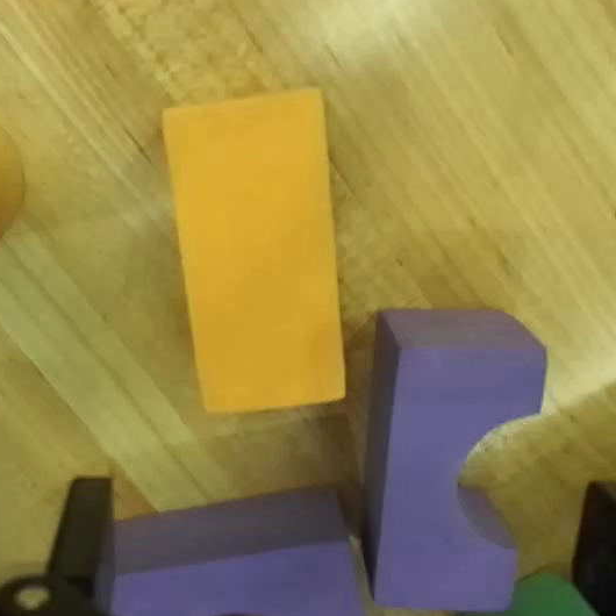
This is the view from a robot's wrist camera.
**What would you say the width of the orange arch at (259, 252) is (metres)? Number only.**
0.037

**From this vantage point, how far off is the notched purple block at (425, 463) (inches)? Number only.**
8.8

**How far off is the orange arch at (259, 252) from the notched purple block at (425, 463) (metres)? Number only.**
0.070

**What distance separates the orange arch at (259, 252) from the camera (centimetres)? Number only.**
20.7

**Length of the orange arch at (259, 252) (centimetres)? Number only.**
7.6

